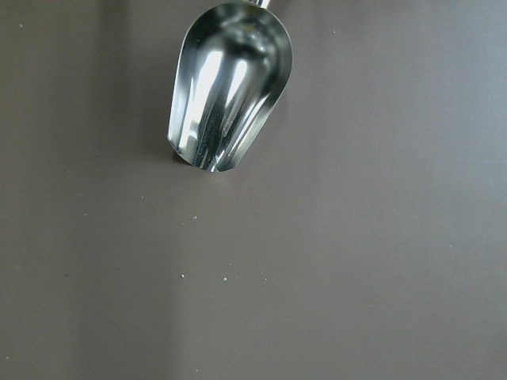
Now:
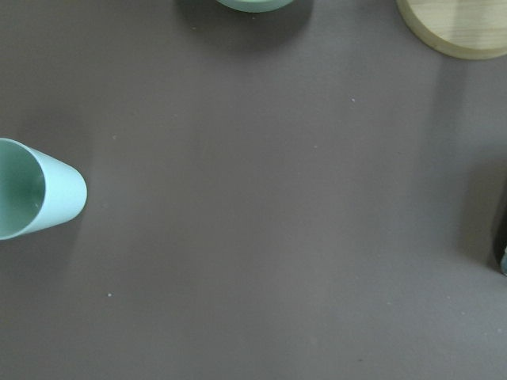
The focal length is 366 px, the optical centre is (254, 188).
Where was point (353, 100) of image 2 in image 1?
[19, 27]
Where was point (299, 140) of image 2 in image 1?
out of view
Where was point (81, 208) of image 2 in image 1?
out of view
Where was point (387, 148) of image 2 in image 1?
[60, 67]
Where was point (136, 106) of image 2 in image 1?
out of view
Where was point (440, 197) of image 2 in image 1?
[118, 105]
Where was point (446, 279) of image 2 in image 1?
[136, 181]
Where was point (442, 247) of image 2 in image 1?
[128, 151]
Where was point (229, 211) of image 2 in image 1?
out of view
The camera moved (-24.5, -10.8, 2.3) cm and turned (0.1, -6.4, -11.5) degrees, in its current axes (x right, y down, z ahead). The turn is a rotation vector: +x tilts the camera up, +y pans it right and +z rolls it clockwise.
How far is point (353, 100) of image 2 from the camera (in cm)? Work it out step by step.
Match in image 1: (19, 27)
Lens distortion: small
With the camera's turn undone = (19, 27) rotated by (-0.1, 6.4, 11.5) degrees = (107, 0)
Parallax in x = 107 − 353 = -246 px
Pixels from centre = 107 − 254 = -147 px
Depth = (focal length × move right − pixels from centre × move ahead) ÷ parallax = (366 × (-24.5) − (-147) × 2.3) ÷ (-246) = (-8967 − (-338.1)) ÷ (-246) = -8628.9 ÷ (-246) = 35.1 cm
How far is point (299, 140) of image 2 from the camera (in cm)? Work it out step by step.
Match in image 1: out of view, so can't triangulate
Estimated depth ≈ 34.9 cm
